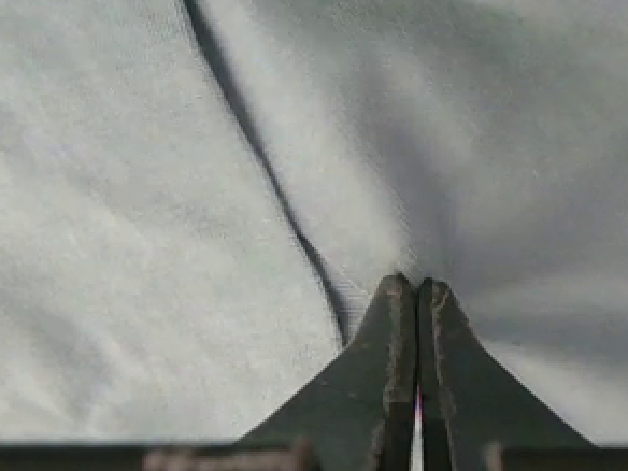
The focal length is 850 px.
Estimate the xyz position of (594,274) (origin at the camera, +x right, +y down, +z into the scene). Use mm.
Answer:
(50, 7, 146)

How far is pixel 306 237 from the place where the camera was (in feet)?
0.520

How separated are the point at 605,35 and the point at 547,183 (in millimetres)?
27

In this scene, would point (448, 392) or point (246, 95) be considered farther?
point (246, 95)

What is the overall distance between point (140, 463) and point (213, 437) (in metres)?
0.151

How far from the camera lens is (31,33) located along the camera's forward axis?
0.509ft

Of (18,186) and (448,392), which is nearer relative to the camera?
(448,392)

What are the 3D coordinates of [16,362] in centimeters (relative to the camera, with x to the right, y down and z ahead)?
(-6.0, 2.5, 18.2)

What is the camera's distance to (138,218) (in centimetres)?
16.4

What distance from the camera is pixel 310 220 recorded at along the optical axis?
15.6cm

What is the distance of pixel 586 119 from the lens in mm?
138

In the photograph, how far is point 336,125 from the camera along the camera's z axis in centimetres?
14.5

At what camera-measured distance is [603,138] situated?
13.8 centimetres

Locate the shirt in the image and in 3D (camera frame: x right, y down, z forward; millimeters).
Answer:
(54, 138), at (-47, -18, 161)

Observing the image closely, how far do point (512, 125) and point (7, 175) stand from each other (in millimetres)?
95

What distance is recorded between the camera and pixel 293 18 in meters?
0.143

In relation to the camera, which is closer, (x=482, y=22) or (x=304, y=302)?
(x=482, y=22)

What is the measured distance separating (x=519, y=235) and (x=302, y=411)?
70 mm
